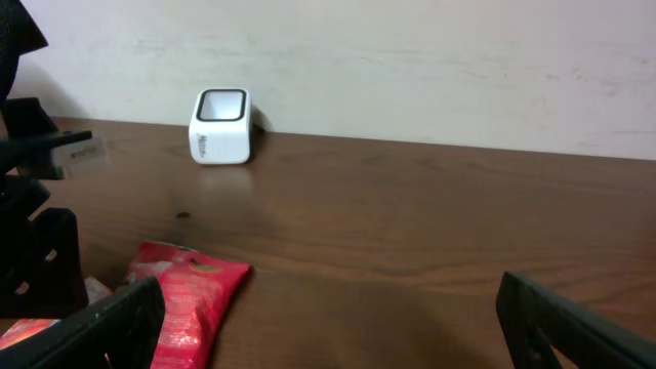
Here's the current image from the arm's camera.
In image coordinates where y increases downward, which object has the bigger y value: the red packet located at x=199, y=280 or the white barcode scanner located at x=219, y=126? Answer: the red packet
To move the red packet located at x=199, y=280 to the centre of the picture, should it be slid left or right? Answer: right
